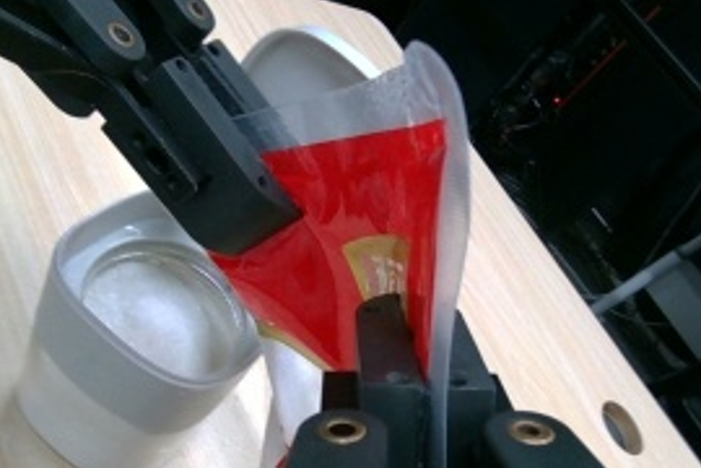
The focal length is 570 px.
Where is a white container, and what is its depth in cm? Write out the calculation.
Pixel: (128, 378)
Edge pixels: (48, 273), (204, 414)
Span in pixels = √((204 − 48)² + (414 − 273)²) = 210 px
Actual span ≈ 6.7 cm
Depth = focal length × actual span / span in pixels = 570 × 6.7 / 210 = 18.2 cm
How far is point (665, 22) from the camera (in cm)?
145.3
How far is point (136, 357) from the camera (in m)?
0.172
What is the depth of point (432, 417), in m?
0.077
